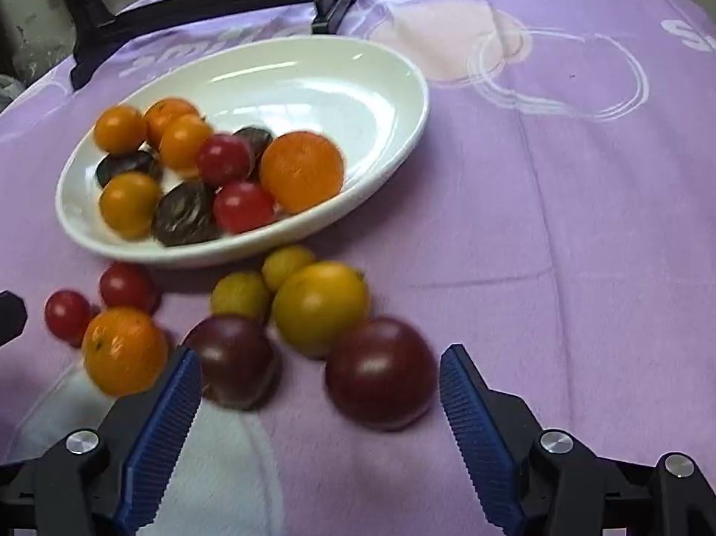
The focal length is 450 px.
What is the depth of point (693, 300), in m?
0.156
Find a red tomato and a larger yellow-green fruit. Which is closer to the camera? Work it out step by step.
Red tomato: at (244, 206), depth ≈ 21.8 cm
Larger yellow-green fruit: at (321, 302), depth ≈ 17.2 cm
Comparison: 17.2 < 21.8
Closer to the camera: larger yellow-green fruit
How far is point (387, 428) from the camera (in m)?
0.149
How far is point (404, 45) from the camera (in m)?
0.371
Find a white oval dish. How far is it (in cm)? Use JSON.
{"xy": [349, 90], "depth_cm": 32.2}
